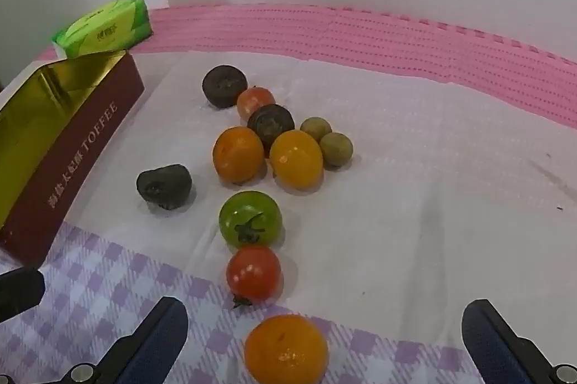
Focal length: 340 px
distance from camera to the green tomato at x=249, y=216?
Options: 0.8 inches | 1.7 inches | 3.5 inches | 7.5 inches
7.5 inches
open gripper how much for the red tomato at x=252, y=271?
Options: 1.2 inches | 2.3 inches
1.2 inches
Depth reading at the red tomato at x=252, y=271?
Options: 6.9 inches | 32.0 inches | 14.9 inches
6.9 inches
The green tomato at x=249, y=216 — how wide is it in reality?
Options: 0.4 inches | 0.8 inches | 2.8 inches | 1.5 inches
1.5 inches
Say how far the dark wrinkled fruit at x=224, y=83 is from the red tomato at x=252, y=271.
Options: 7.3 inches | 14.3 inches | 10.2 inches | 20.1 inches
7.3 inches
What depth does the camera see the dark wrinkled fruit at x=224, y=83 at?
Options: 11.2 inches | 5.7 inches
11.2 inches
